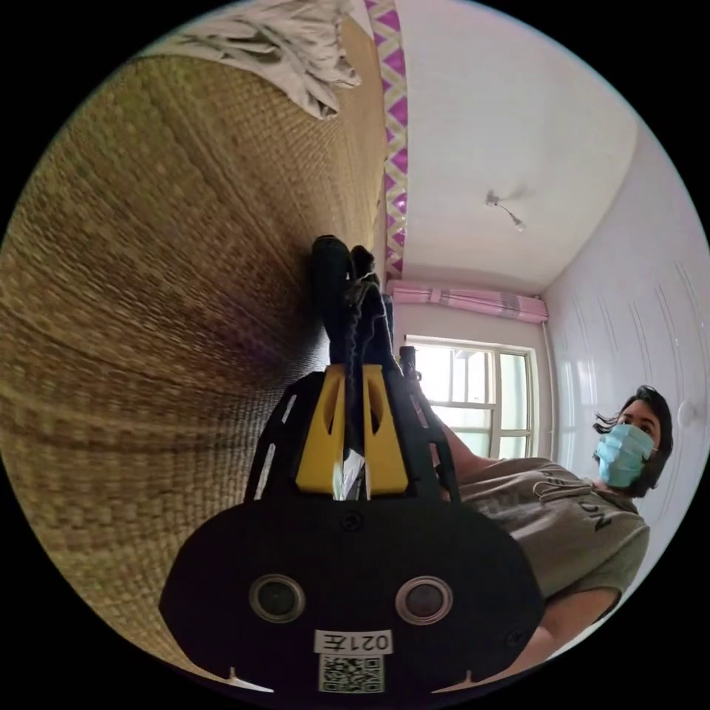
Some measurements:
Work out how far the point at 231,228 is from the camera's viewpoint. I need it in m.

0.129 metres

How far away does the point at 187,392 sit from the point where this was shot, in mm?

113 millimetres

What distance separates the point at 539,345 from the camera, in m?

2.563 metres

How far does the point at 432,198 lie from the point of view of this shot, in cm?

172.4 centimetres

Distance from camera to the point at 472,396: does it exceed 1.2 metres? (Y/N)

Y

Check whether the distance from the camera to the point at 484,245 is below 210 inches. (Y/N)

Y

